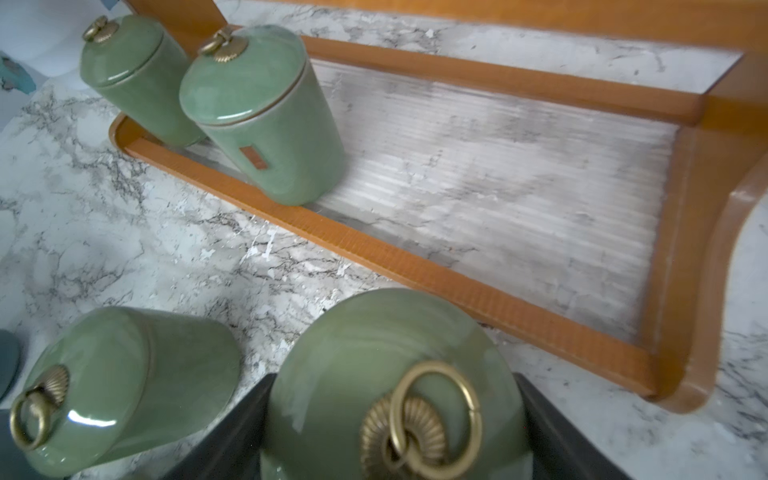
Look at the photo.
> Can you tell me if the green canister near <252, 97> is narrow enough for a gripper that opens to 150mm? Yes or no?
yes
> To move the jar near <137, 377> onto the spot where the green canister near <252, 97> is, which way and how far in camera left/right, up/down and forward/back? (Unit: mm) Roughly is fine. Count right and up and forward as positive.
(51, 134, 12)
